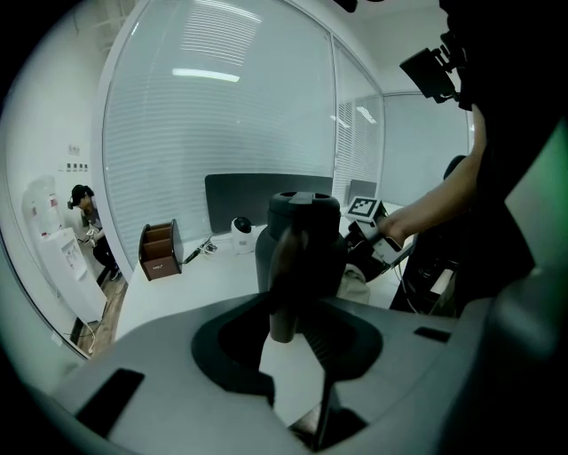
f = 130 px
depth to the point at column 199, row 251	41.5 centimeters
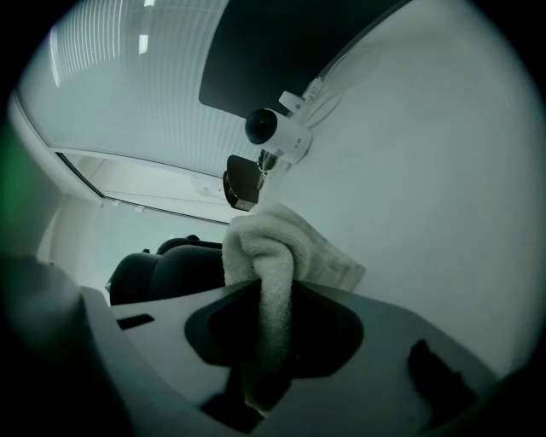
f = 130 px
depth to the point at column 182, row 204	156.4 centimeters
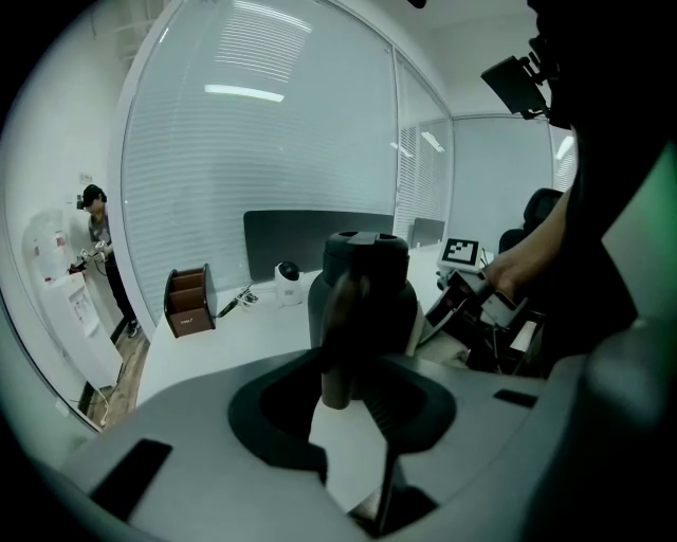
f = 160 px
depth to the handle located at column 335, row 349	8.9 centimeters
